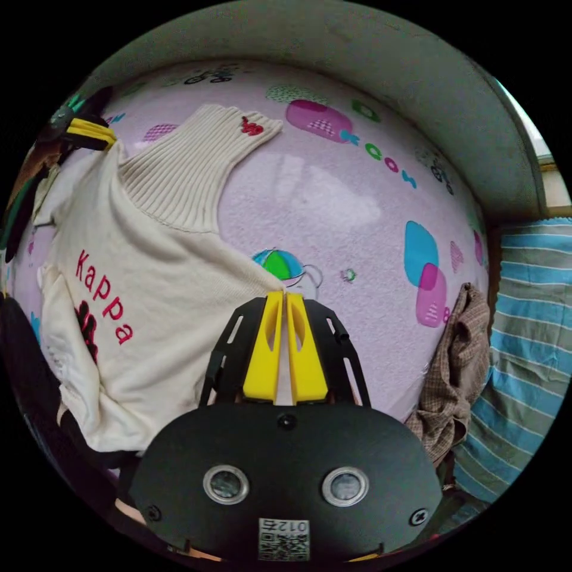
1. Does the camera see pixel 335,254 from a shorter distance than pixel 270,288? (Y/N)
N.
2. Report the point-to-point distance between pixel 423,297 and pixel 400,322. (in centimetres)
7.7 centimeters.
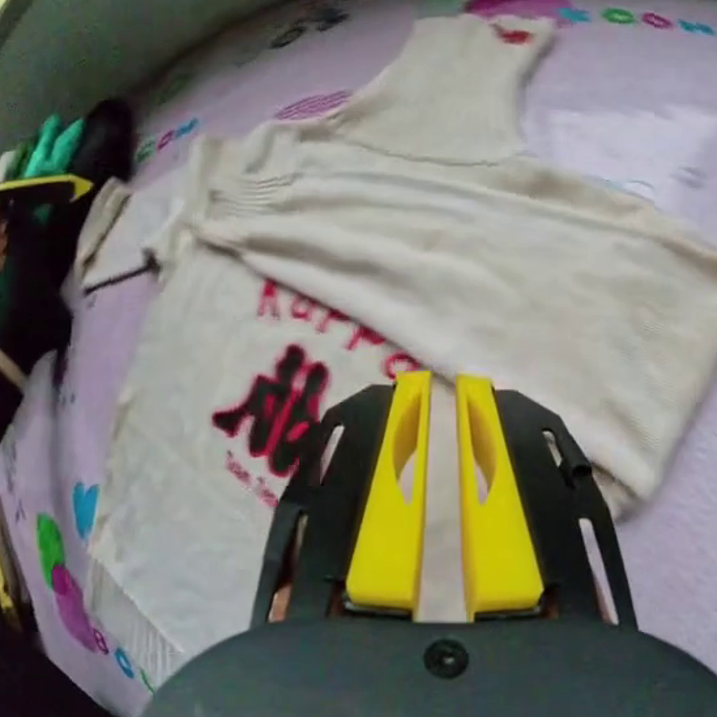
3. Does the camera see pixel 419,63 from a shorter distance than pixel 704,301? (Y/N)
N.
4. Report the point-to-point distance between pixel 704,301 and pixel 419,63. (in centimetres)
31.0 centimeters.
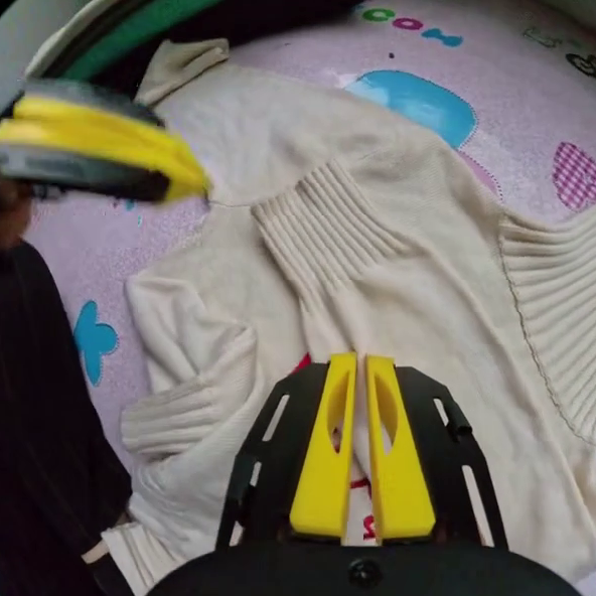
5. Does the camera see pixel 358,221 from a shorter distance than pixel 276,591? (Y/N)
N.
6. Report the point-to-point distance between pixel 358,221 and pixel 502,401. (in centimetres)
15.2 centimeters.
